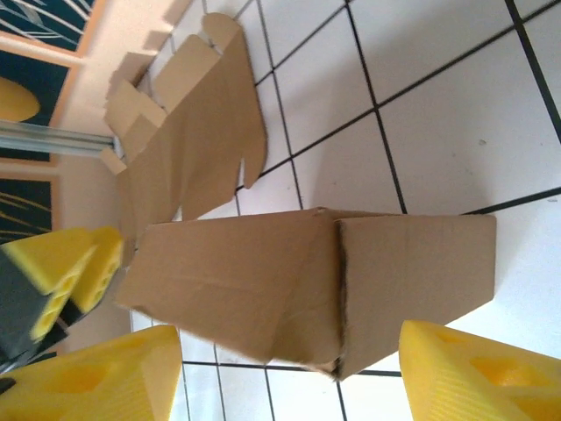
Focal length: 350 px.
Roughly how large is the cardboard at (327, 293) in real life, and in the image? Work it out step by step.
Actual span ≈ 20.9 cm
Edge pixels: (120, 284), (488, 300)
Span in the image = √((488 - 120)² + (300 - 284)²) = 368 px
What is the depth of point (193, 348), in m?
0.488
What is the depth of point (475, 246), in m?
0.187
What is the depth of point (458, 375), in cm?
6.3
